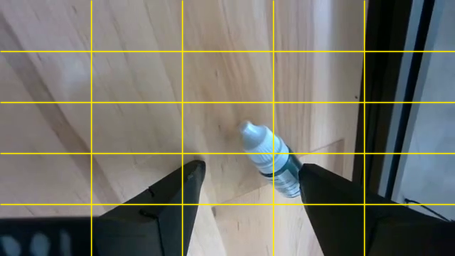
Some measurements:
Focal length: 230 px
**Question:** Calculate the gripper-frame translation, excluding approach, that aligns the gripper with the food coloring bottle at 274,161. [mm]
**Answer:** Shift it 8 mm right and 11 mm up.

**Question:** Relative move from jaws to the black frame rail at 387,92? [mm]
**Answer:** Go 65 mm right, 35 mm up and 12 mm forward.

